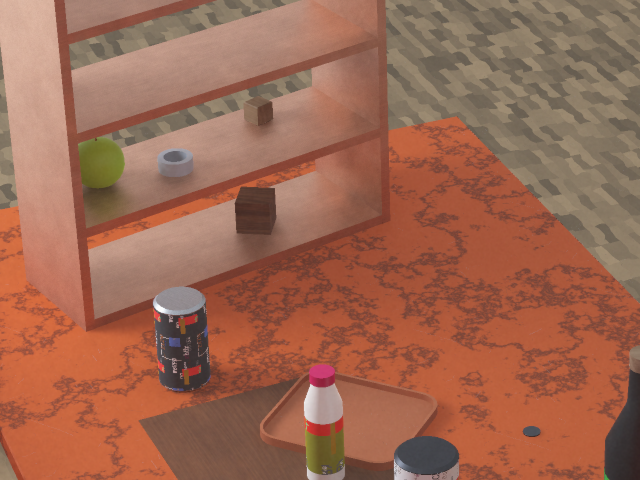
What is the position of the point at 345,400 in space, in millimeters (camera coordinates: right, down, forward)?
(32, 202, 2995)

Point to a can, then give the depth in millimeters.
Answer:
[182, 339], 2986 millimeters

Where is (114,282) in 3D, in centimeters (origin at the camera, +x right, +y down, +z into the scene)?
(-28.0, 5.8, 324.7)

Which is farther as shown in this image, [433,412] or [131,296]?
[131,296]

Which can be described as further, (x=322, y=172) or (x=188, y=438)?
(x=322, y=172)

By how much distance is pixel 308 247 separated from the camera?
3.330 metres

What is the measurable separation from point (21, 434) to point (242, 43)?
0.641 m

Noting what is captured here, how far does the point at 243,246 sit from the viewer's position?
332.0cm

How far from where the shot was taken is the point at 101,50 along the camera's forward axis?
5.697 metres

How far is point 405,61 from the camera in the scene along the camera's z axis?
5587mm

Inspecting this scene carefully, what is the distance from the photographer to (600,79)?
5.469 metres

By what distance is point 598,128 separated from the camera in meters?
5.256

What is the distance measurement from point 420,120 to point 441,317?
218.6cm

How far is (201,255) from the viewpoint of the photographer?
10.835ft

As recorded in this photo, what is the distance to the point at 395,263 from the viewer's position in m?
3.293

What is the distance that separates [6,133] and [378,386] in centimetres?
248.3

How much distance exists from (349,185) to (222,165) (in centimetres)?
26.8

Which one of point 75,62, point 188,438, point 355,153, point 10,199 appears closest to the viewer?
point 188,438
